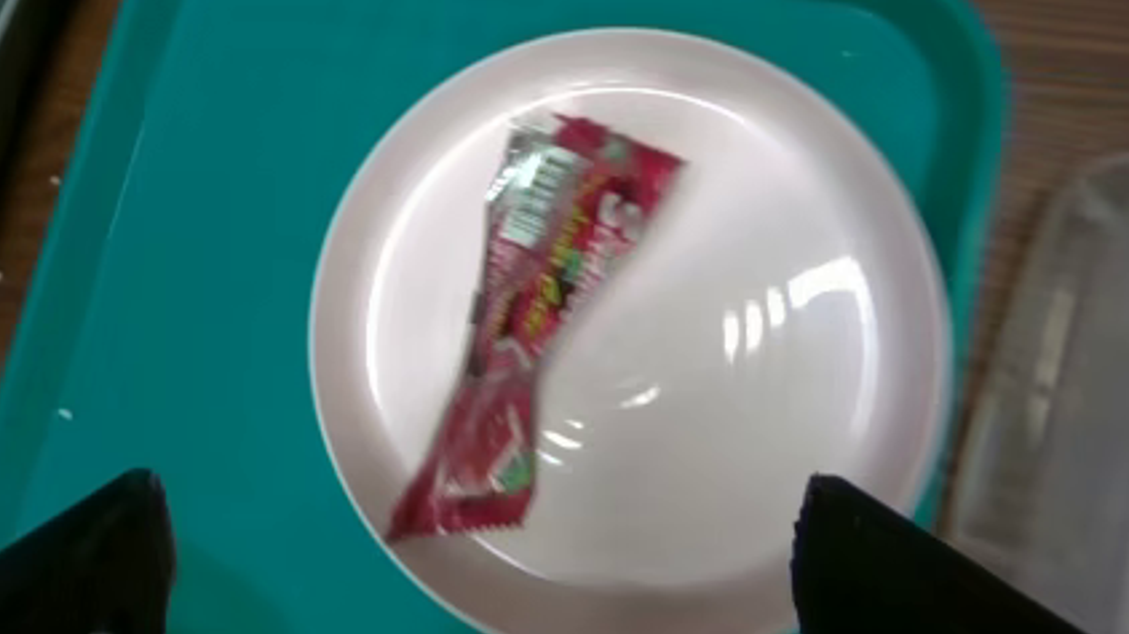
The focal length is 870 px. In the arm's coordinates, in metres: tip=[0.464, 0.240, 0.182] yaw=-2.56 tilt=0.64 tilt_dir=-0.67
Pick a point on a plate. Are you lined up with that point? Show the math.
Plate: at (745, 375)
Where the gripper would land, going straight down: (612, 417)
Gap right in the picture ≈ 0.039 m
Gap up in the picture ≈ 0.012 m
Picture right, in the arm's axes = (cos(yaw), sin(yaw)) = (cos(-2.56), sin(-2.56)) = (-0.836, -0.549)
Picture up, in the arm's axes = (-sin(yaw), cos(yaw)) = (0.549, -0.836)
Move = gap right × picture right + gap up × picture up = 0.039 × (-0.836, -0.549) + 0.012 × (0.549, -0.836) = (-0.026, -0.031) m
Target = tip + move = (0.464, 0.240) + (-0.026, -0.031) = (0.438, 0.209) m
Length of the move = √((-0.026)² + (-0.031)²) = 0.040 m
Lined up (within 0.02 m)? 0.040 ≥ 0.02, so no
